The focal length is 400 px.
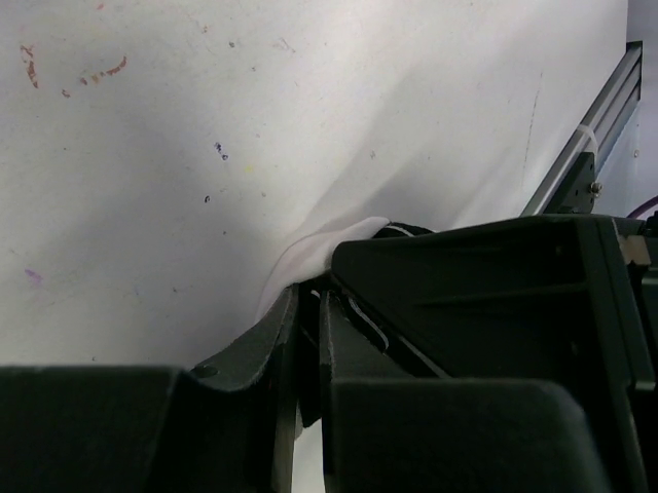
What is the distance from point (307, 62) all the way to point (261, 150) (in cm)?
3.8

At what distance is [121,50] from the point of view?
0.345 feet

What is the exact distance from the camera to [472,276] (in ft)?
0.412

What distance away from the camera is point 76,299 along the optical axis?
10.9 cm

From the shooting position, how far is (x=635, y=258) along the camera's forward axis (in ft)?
0.365

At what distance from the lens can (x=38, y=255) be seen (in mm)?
101

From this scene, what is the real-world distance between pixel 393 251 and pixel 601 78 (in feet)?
1.278

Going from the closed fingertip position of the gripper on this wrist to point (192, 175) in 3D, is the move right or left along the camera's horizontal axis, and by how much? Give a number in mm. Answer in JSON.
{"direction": "left", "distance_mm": 36}

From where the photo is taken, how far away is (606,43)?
0.378m

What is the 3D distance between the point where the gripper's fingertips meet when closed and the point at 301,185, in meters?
0.043

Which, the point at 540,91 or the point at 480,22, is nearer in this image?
the point at 480,22

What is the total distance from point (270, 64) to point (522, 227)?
98 mm

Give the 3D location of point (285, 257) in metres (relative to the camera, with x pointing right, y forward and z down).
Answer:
(-0.016, 0.157, 0.003)

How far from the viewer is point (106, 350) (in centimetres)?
11.8

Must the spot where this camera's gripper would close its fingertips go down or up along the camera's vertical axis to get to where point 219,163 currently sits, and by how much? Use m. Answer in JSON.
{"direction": "up", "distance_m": 0.045}

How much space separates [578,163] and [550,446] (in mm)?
412

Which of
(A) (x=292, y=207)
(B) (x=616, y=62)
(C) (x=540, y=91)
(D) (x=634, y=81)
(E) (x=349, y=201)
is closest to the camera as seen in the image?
(A) (x=292, y=207)

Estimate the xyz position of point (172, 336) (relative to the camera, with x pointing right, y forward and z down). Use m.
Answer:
(-0.051, 0.131, 0.029)

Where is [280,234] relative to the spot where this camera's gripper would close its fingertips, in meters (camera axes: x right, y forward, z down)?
(-0.012, 0.004, -0.023)

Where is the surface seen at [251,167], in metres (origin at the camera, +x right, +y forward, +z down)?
(-0.026, 0.139, -0.028)

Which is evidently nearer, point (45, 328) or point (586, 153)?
point (45, 328)

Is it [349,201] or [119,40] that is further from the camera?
[349,201]

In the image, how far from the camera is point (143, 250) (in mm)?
119

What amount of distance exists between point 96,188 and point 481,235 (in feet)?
0.370

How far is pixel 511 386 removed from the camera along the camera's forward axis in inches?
1.29

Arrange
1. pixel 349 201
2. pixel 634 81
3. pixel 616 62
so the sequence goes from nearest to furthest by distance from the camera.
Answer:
pixel 349 201, pixel 616 62, pixel 634 81
